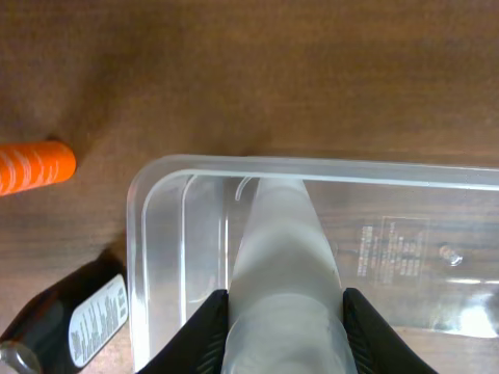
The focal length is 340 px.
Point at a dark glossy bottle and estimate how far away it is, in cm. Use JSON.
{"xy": [66, 323], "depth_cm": 17.7}
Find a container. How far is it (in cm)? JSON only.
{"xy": [477, 249], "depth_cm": 21.6}
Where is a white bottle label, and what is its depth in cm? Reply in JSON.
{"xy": [98, 320], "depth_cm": 19.9}
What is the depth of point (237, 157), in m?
0.214
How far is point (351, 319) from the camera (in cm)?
8.0
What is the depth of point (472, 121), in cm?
20.1
